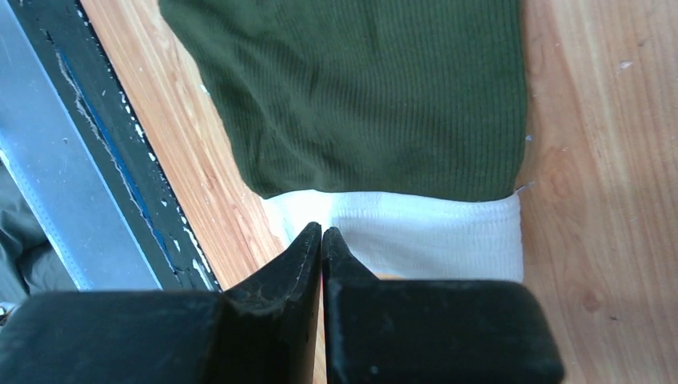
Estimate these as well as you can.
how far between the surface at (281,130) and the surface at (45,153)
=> 46 cm.
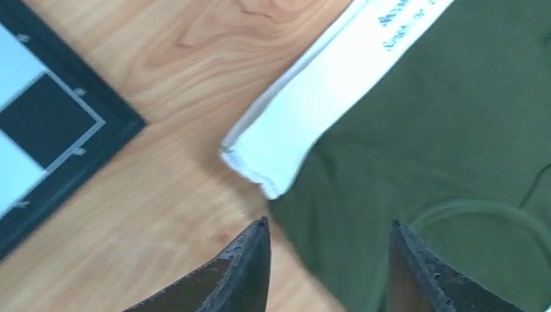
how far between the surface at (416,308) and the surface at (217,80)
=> 21 cm.
